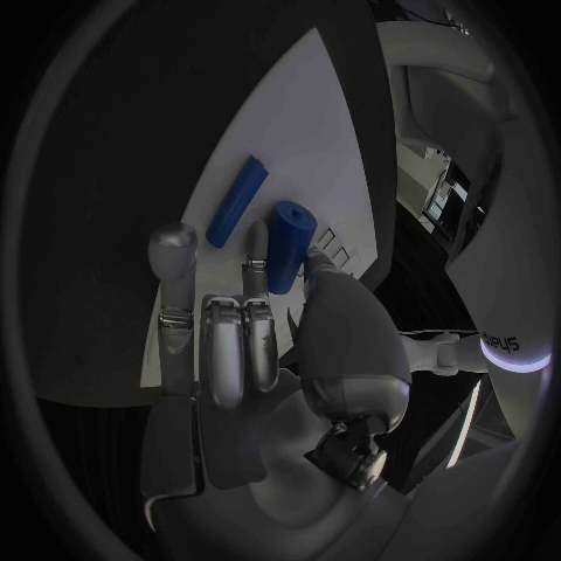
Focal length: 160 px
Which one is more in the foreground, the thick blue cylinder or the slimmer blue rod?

The slimmer blue rod.

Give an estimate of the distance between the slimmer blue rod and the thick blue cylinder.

3.9 centimeters.

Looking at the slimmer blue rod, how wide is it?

1.5 centimeters.

